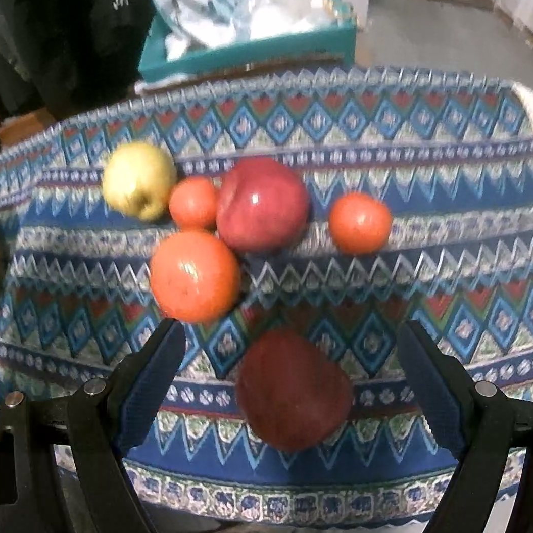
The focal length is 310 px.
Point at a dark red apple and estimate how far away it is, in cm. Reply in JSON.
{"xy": [295, 390], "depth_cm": 14.2}
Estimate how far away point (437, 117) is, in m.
0.275
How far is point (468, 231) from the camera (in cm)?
23.3
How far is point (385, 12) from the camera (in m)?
1.019
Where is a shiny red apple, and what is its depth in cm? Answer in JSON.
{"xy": [261, 204], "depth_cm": 19.9}
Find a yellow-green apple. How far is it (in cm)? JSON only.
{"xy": [139, 181], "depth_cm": 22.4}
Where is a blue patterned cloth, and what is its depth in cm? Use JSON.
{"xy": [480, 239], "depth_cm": 22.7}
